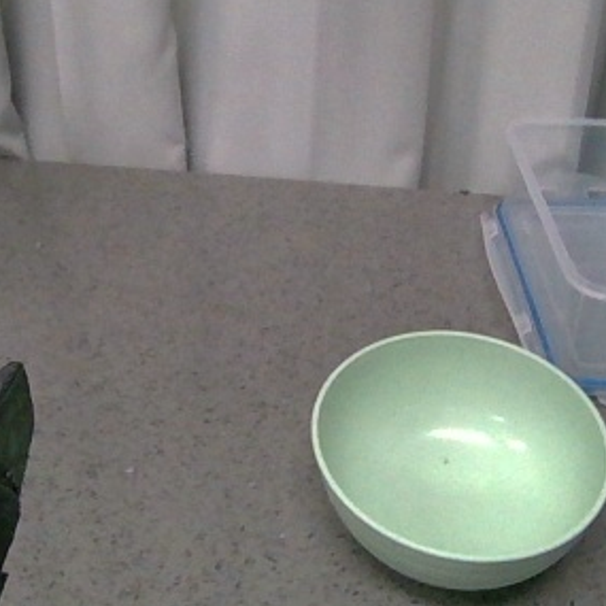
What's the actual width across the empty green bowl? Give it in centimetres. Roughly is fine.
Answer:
13cm
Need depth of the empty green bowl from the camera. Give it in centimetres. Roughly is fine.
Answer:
43cm
